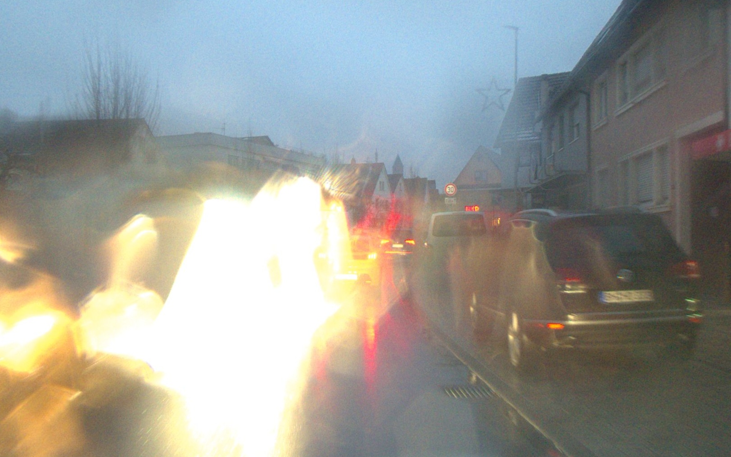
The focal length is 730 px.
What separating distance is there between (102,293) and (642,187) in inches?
693

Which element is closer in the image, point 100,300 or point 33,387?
point 33,387

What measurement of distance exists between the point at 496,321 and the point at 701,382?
12.6 ft

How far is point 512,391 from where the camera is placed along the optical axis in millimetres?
7132

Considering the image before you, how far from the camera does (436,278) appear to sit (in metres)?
19.4

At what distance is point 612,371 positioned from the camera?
7715 millimetres

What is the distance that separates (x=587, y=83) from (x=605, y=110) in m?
1.50

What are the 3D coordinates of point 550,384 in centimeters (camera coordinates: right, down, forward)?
(186, 149, 730)

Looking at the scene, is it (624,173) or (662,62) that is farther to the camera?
(624,173)

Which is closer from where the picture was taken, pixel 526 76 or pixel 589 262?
pixel 589 262

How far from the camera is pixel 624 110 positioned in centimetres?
2189

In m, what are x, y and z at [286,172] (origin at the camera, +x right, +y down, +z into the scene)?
(-8.56, -5.86, 79.30)

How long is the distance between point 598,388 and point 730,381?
4.15 feet

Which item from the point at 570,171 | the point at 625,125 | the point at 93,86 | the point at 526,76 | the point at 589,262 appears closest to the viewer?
the point at 589,262

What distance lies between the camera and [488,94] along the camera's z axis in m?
26.4

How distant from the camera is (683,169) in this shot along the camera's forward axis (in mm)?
17203

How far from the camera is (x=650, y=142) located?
19636mm

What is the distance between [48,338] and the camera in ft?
21.2

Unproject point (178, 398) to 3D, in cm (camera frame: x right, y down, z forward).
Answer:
(-175, 152, 681)

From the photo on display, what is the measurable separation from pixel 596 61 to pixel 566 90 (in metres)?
4.02

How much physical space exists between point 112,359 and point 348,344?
10.3 meters

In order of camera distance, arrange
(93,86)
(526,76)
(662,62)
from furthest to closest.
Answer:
(526,76) > (93,86) > (662,62)

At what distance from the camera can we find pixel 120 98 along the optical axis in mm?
20635
